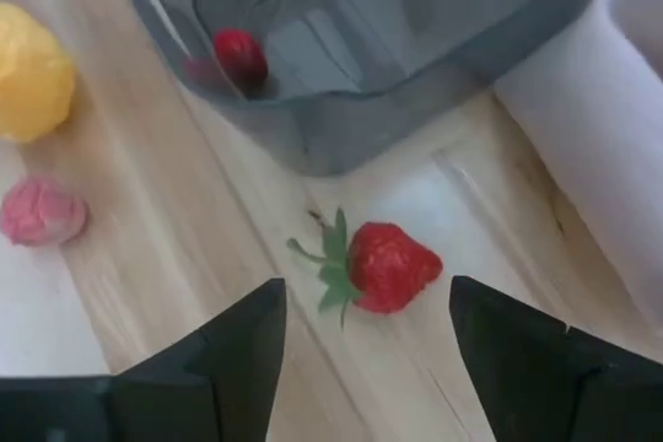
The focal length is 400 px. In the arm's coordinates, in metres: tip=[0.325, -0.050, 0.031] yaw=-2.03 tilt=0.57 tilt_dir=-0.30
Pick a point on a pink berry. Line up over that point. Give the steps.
Pink berry: at (43, 210)
Going straight down, the gripper lands at: (371, 294)
Gap right in the image ≈ -0.123 m
Gap up in the image ≈ 0.031 m
Image right, in the arm's axes = (cos(yaw), sin(yaw)) = (cos(-2.03), sin(-2.03)) = (-0.443, -0.896)
Image up, in the arm's axes = (-sin(yaw), cos(yaw)) = (0.896, -0.443)
Move = gap right × image right + gap up × image up = -0.123 × (-0.443, -0.896) + 0.031 × (0.896, -0.443) = (0.082, 0.096) m
Target = tip + move = (0.325, -0.050) + (0.082, 0.096) = (0.407, 0.046) m
Length of the move = √(0.082² + 0.096²) = 0.126 m
Lined up to begin with (within 0.02 m)? 0.126 ≥ 0.02, so no
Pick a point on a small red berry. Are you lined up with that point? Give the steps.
Small red berry: at (240, 54)
Going straight down, the gripper lands at: (371, 294)
Gap right in the image ≈ -0.049 m
Gap up in the image ≈ 0.092 m
Image right, in the arm's axes = (cos(yaw), sin(yaw)) = (cos(-2.03), sin(-2.03)) = (-0.443, -0.896)
Image up, in the arm's axes = (-sin(yaw), cos(yaw)) = (0.896, -0.443)
Move = gap right × image right + gap up × image up = -0.049 × (-0.443, -0.896) + 0.092 × (0.896, -0.443) = (0.104, 0.003) m
Target = tip + move = (0.325, -0.050) + (0.104, 0.003) = (0.429, -0.047) m
Length of the move = √(0.104² + 0.003²) = 0.104 m
Lined up (within 0.02 m)? 0.104 ≥ 0.02, so no
